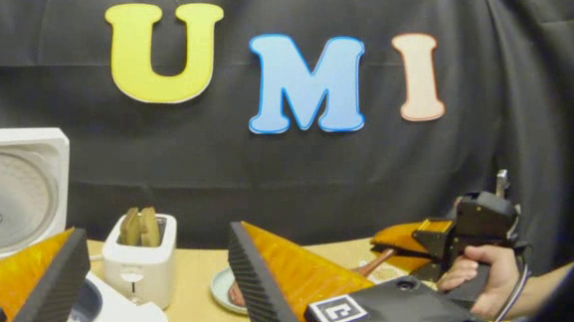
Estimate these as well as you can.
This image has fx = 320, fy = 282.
[request] Report the depth value at the point at (68, 59). (in mm) Number only.
[reply] 708
[request] Give me the range from the camera to the point at (247, 119). (in mm) Number only.
[reply] 914
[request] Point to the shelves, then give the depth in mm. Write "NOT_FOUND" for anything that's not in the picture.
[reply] NOT_FOUND
